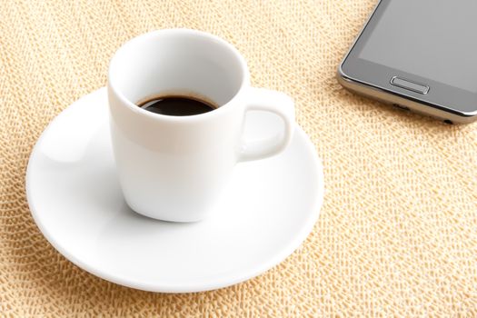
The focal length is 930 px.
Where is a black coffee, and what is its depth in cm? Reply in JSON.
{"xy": [176, 105], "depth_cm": 40.5}
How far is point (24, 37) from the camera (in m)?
0.49
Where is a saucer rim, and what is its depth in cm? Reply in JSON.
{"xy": [200, 283], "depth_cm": 36.1}
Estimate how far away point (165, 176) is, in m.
0.37
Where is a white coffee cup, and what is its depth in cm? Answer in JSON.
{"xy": [190, 142], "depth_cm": 36.2}
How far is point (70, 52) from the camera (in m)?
0.48
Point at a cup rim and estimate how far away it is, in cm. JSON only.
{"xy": [187, 117], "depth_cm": 35.5}
